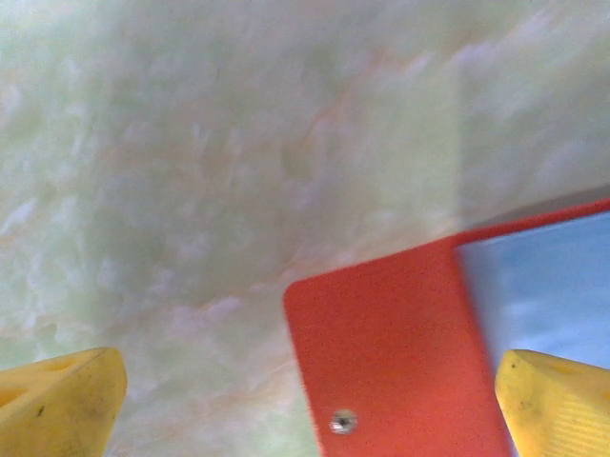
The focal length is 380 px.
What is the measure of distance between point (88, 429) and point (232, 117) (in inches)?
5.22

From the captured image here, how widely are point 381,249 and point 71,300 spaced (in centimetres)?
16.0

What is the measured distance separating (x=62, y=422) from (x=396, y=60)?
162 mm

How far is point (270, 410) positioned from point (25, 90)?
20.6cm

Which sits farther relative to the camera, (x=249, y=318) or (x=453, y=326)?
(x=249, y=318)

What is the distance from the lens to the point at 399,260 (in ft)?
0.514

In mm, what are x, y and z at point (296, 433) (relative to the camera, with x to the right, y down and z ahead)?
(-4, 93, 168)

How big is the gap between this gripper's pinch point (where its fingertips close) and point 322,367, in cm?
7.6

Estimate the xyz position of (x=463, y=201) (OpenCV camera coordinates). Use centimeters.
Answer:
(6.5, -1.1, 15.2)

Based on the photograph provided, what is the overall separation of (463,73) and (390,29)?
0.117 feet

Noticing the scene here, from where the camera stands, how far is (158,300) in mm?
181

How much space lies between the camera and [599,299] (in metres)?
0.137

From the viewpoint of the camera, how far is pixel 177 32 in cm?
17.7

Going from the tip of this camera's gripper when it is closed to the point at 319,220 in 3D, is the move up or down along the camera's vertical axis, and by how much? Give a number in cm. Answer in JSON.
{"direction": "up", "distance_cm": 3.3}

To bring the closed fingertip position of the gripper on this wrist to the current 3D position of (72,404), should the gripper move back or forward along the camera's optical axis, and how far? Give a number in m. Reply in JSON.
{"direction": "back", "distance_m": 0.019}

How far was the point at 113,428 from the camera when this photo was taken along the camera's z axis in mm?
188

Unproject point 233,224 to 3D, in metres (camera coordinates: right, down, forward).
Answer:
(-0.033, -0.002, 0.173)

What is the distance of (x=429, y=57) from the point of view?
0.504 feet

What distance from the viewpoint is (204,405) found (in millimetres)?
177

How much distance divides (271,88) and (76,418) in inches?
5.55

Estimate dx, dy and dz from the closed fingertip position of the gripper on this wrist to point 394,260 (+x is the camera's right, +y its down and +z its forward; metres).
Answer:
(0.036, -0.016, 0.062)

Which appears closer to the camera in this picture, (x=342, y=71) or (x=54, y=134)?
(x=342, y=71)

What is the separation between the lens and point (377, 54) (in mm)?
158

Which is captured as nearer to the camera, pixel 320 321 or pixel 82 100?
pixel 320 321

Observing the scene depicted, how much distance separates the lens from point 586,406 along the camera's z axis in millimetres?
65
